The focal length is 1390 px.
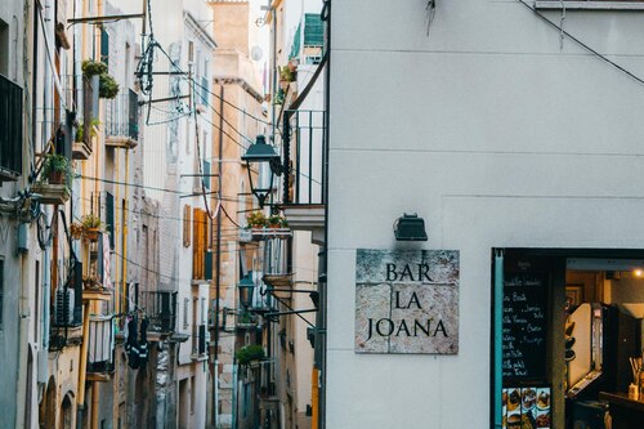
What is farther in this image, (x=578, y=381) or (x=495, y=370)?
(x=578, y=381)

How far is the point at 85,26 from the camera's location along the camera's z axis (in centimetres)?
2926

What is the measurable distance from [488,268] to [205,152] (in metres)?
47.7

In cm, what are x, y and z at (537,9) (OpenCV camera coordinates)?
(169, -160, 1083)

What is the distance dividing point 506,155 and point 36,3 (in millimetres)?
12102

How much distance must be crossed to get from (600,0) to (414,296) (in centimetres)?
280

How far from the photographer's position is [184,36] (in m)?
50.6

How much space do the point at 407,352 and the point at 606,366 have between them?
5.34 metres

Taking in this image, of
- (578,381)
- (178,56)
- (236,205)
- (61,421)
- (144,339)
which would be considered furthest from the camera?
(236,205)

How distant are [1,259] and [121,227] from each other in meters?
18.2

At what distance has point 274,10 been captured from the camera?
3963 centimetres

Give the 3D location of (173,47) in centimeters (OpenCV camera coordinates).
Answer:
(-525, -591, 4906)

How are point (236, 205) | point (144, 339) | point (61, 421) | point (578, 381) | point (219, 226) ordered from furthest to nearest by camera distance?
1. point (236, 205)
2. point (219, 226)
3. point (144, 339)
4. point (61, 421)
5. point (578, 381)

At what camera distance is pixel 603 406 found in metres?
15.0

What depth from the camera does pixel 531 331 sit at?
38.2ft

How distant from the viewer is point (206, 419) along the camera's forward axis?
59.2 metres

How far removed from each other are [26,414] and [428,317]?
11.2 metres

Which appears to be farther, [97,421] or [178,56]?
[178,56]

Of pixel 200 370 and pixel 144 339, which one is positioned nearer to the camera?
pixel 144 339

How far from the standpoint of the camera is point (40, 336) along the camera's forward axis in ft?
73.5

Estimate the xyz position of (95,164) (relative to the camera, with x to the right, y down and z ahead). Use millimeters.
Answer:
(-5121, -1138, 31515)

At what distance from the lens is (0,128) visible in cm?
1653

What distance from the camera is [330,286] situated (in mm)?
10624
